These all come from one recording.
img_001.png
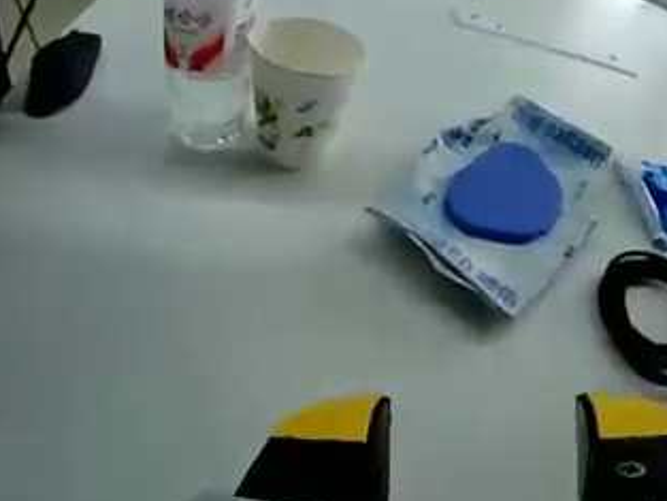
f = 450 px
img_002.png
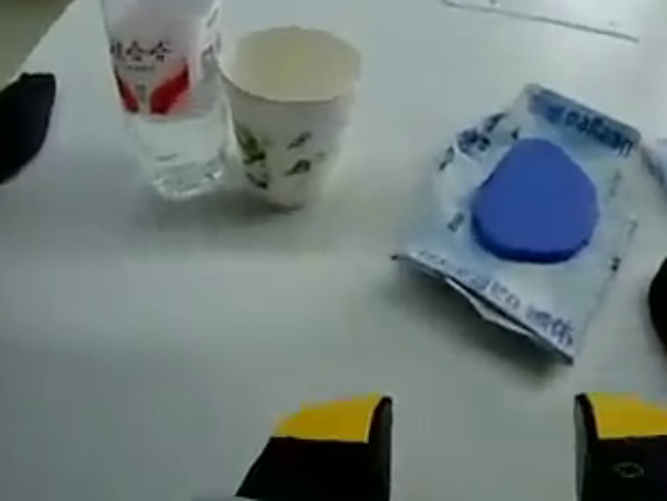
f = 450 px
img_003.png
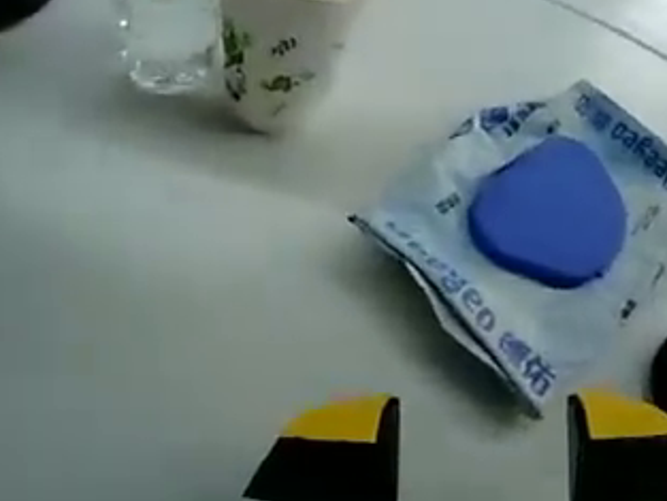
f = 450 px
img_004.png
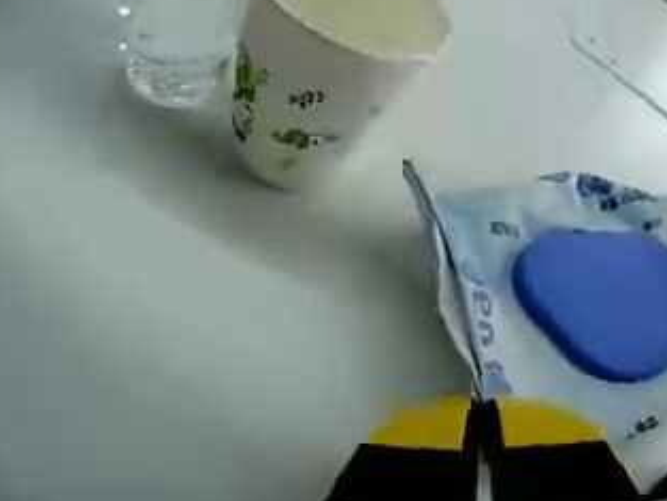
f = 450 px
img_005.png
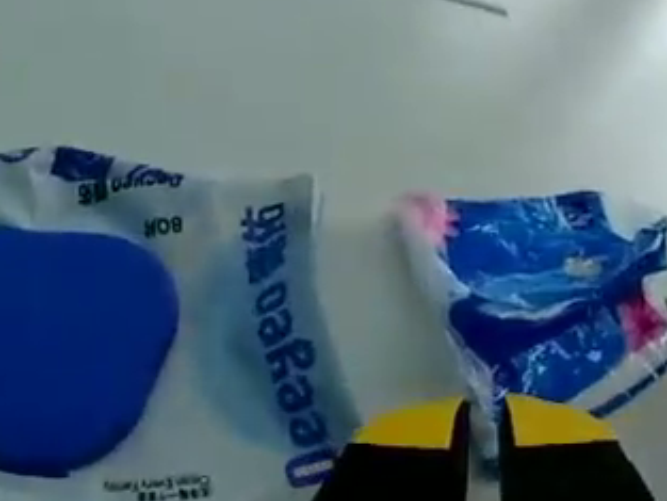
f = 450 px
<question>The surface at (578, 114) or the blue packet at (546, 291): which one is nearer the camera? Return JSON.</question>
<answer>{"answer": "blue packet at (546, 291)"}</answer>
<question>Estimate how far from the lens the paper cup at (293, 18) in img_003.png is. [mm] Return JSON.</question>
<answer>{"answer_mm": 146}</answer>
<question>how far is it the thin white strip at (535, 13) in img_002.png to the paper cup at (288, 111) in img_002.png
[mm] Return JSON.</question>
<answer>{"answer_mm": 423}</answer>
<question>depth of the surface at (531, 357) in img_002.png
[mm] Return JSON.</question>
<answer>{"answer_mm": 204}</answer>
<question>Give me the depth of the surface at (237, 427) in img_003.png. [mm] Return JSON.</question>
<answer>{"answer_mm": 143}</answer>
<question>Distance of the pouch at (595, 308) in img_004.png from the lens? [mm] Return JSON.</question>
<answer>{"answer_mm": 164}</answer>
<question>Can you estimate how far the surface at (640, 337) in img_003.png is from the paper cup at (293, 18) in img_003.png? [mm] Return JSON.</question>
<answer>{"answer_mm": 211}</answer>
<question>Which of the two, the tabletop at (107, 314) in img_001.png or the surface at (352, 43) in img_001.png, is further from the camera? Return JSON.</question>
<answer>{"answer": "surface at (352, 43) in img_001.png"}</answer>
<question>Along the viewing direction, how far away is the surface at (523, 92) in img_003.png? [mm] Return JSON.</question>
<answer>{"answer_mm": 264}</answer>
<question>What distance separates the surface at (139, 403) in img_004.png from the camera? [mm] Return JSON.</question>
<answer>{"answer_mm": 127}</answer>
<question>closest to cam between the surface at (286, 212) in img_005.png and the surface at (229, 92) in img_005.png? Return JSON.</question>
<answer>{"answer": "surface at (286, 212) in img_005.png"}</answer>
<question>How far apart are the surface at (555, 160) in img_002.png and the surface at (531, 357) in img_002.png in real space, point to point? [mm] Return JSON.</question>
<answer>{"answer_mm": 143}</answer>
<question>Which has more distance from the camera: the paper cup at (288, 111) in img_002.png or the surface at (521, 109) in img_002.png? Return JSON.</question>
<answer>{"answer": "surface at (521, 109) in img_002.png"}</answer>
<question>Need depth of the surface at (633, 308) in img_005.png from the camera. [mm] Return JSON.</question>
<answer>{"answer_mm": 169}</answer>
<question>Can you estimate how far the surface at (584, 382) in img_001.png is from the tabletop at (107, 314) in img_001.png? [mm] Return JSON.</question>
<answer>{"answer_mm": 264}</answer>
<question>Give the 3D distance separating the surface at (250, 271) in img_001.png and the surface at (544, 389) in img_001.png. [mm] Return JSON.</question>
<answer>{"answer_mm": 171}</answer>
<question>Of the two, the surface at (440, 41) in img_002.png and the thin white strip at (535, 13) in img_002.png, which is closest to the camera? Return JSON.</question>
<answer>{"answer": "surface at (440, 41) in img_002.png"}</answer>
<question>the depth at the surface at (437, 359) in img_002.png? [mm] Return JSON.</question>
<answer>{"answer_mm": 205}</answer>
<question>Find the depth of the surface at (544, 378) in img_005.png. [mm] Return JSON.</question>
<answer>{"answer_mm": 145}</answer>
